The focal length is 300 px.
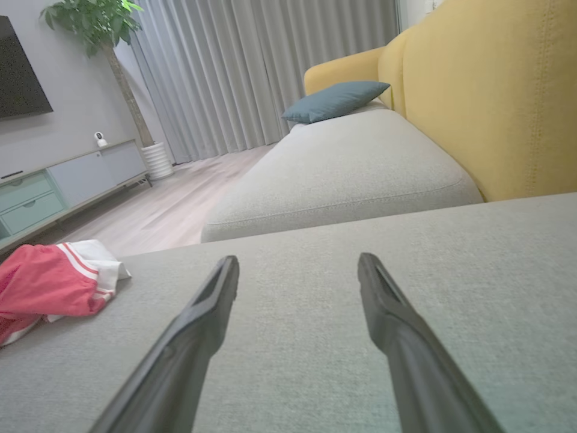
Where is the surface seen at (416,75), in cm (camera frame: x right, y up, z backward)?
(43.8, 48.0, -103.9)

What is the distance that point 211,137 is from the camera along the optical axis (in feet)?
12.888

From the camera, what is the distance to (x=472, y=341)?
0.160 m

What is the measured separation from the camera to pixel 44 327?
301 mm

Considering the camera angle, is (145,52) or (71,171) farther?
(145,52)

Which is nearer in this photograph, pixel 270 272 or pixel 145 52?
pixel 270 272

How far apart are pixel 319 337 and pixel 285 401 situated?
47 mm

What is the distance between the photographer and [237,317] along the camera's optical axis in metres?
0.232

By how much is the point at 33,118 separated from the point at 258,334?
3.151 metres

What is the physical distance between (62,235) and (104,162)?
28.31 inches

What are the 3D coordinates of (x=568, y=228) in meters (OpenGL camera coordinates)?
(0.236, -0.009, -0.239)

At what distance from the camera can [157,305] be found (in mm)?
281

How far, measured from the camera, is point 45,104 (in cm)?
249.0

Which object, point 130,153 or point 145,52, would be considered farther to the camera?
point 145,52

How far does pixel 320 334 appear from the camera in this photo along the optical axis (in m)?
0.193

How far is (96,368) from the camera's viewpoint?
219mm

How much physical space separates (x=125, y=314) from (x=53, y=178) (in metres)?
2.426

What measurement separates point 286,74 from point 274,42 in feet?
1.105

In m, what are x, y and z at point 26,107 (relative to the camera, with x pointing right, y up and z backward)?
(-2.032, 0.843, -2.343)

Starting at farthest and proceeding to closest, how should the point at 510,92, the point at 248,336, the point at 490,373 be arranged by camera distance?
the point at 510,92 > the point at 248,336 > the point at 490,373

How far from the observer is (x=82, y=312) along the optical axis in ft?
0.948

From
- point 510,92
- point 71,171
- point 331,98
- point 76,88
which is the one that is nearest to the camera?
point 510,92

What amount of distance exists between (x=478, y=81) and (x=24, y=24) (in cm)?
346.5
